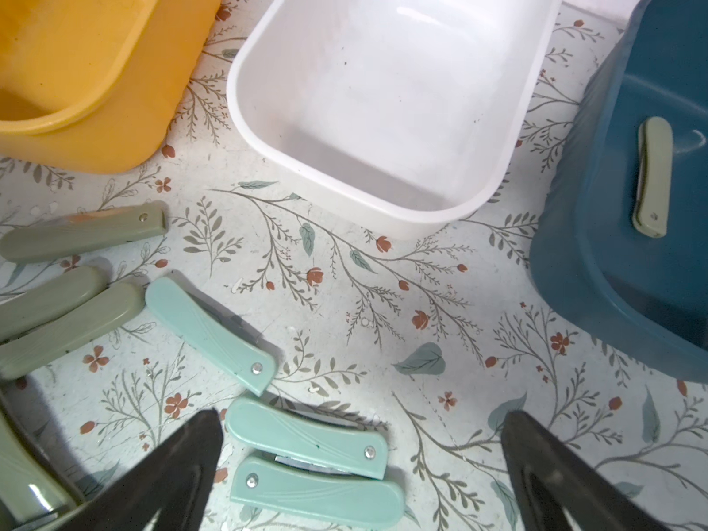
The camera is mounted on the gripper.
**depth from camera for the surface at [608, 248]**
21.7 cm

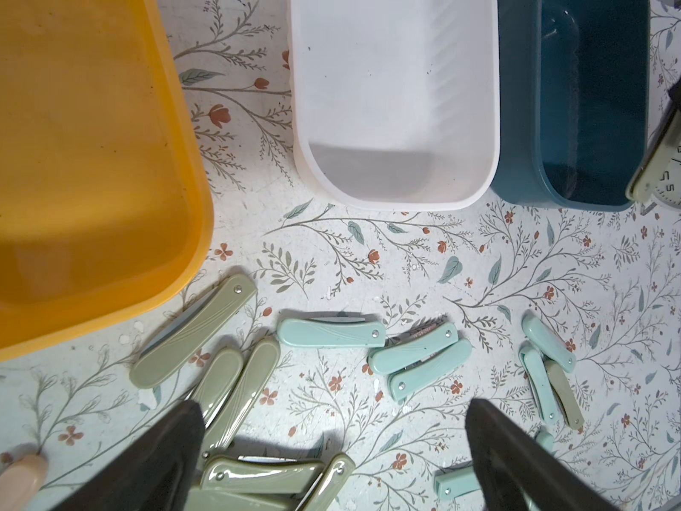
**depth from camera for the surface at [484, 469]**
8.5 cm

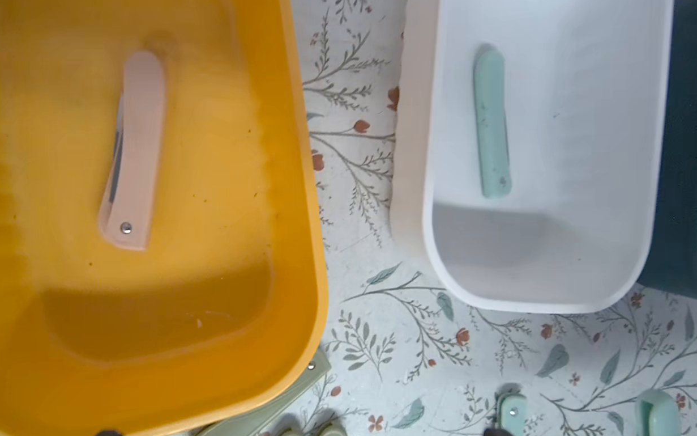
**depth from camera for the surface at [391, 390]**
26.4 cm

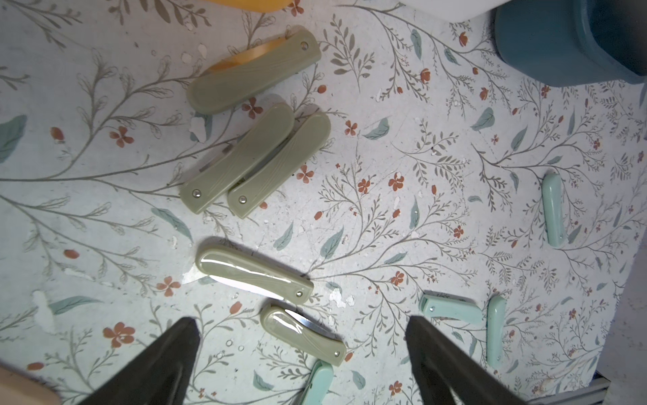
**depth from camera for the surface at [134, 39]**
14.2 cm

